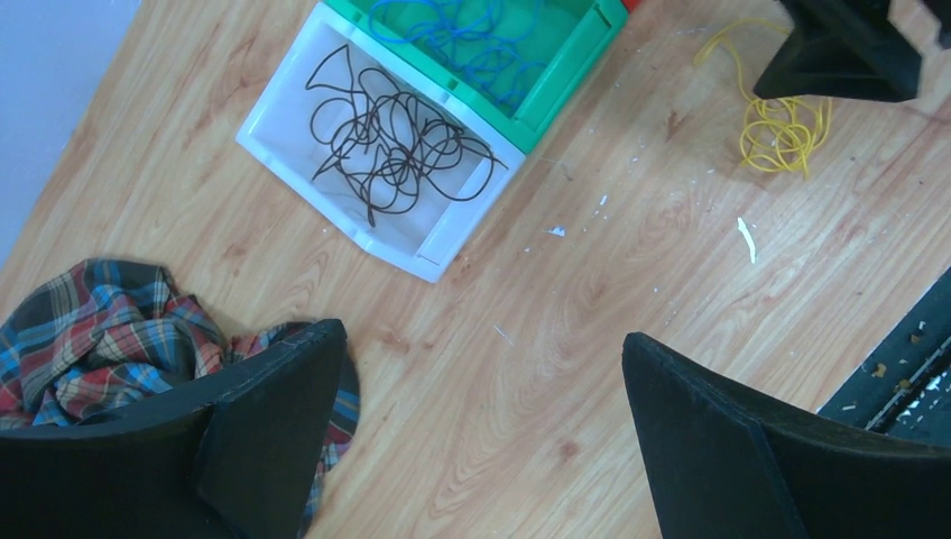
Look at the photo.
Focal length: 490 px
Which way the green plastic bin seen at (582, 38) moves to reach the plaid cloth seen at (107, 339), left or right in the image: left.
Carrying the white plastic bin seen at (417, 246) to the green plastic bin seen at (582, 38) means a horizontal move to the right in the frame.
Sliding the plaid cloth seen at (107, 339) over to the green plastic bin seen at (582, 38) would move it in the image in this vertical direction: up.
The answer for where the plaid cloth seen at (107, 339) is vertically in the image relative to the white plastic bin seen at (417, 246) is down.
